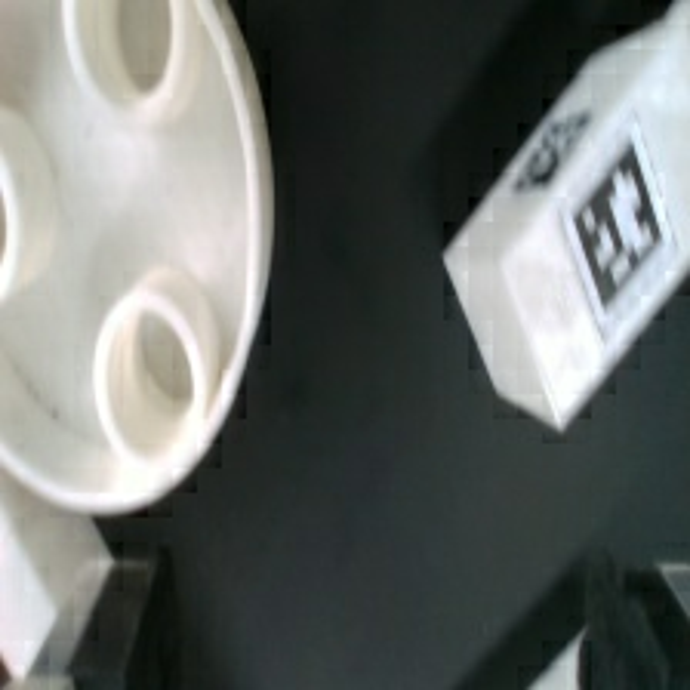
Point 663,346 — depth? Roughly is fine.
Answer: 18 cm
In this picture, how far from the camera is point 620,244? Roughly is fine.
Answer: 14 cm
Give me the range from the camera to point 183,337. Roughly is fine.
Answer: 14 cm
